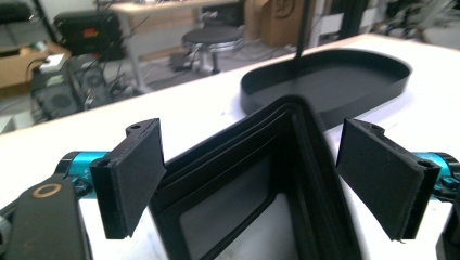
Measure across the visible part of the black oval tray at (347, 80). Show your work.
True size: about 23.8 cm
Edge pixels: (241, 89), (403, 89)
Apparent size = 403 - 241 = 162 px
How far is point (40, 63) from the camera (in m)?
1.31
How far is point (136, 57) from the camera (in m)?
1.64
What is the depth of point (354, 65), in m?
0.45
